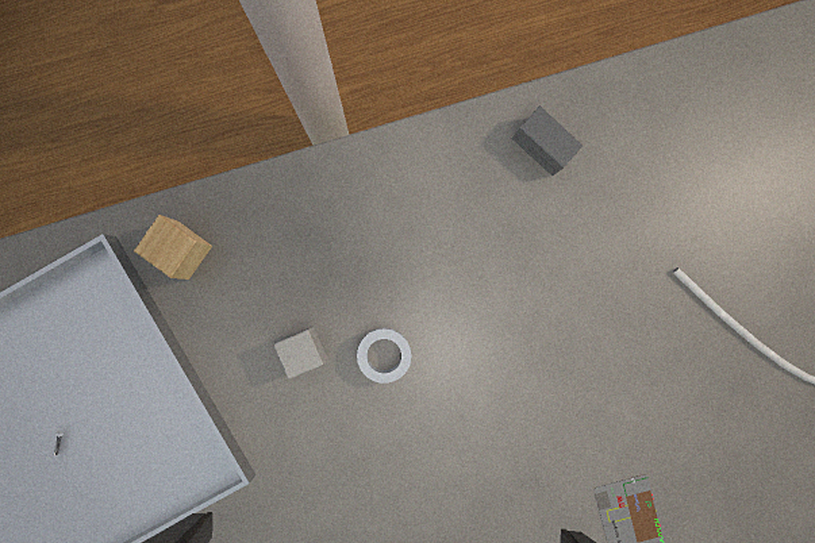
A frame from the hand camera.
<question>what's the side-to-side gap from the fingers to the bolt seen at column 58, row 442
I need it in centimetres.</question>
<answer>32.0 cm left</answer>
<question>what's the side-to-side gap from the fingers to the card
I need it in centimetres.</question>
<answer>23.3 cm right</answer>
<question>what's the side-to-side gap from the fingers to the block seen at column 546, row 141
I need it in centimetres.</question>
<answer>13.4 cm right</answer>
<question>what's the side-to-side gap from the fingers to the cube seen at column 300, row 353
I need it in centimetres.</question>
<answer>8.2 cm left</answer>
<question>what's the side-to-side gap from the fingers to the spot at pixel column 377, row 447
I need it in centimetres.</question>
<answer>1.5 cm left</answer>
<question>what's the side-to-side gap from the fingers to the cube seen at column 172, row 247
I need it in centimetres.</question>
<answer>19.0 cm left</answer>
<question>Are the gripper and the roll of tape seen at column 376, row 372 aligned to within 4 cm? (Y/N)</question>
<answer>Y</answer>
